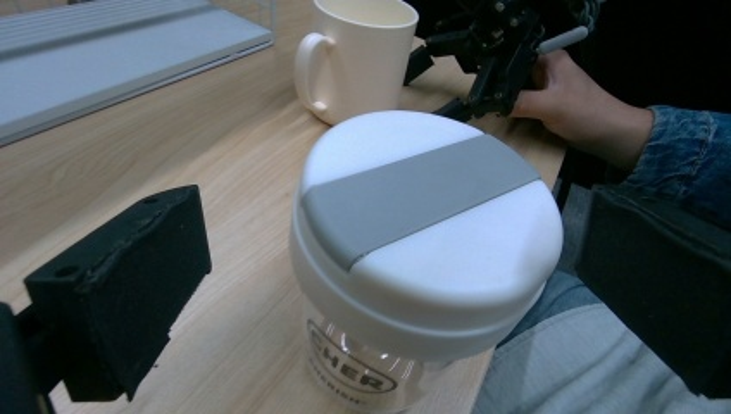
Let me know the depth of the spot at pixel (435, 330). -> 9.4 cm
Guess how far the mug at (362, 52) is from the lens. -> 26.7 cm
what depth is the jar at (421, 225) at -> 9.9 cm
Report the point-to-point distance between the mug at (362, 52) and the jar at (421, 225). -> 20.4 cm
